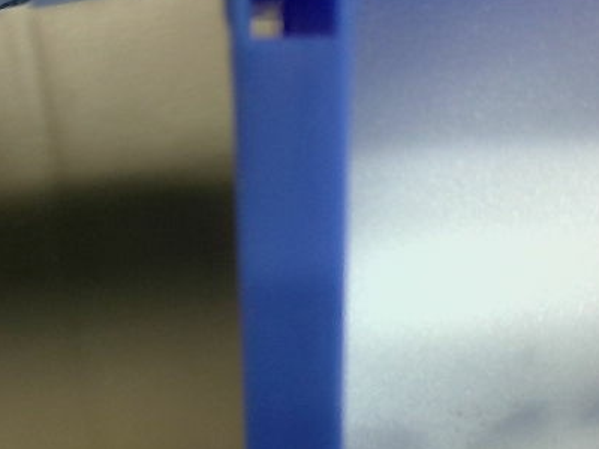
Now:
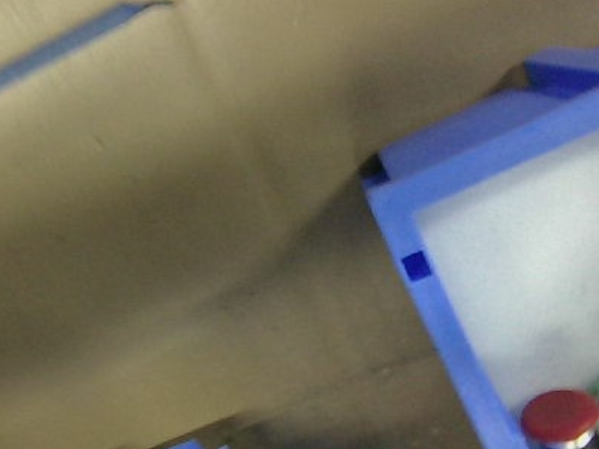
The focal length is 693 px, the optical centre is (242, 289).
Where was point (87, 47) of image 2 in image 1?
out of view
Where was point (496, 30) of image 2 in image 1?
out of view
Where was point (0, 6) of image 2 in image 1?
out of view
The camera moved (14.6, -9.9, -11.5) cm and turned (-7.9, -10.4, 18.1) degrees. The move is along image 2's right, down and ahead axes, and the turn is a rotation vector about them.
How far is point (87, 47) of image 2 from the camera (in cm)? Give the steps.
In image 1: out of view, so can't triangulate
Depth by eye ≈ 37.1 cm
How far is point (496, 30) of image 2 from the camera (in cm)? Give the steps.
In image 1: out of view, so can't triangulate
Depth by eye ≈ 35.3 cm
